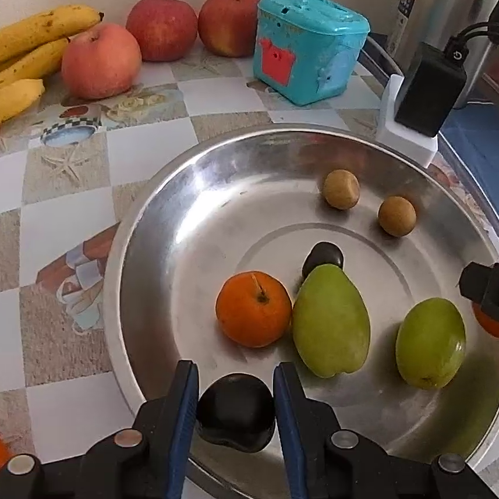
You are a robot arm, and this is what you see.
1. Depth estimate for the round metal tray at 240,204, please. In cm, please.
Depth: 22.4 centimetres.
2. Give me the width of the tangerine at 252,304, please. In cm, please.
Something like 3.6 centimetres.
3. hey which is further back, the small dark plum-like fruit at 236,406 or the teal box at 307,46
The teal box, I'd say.
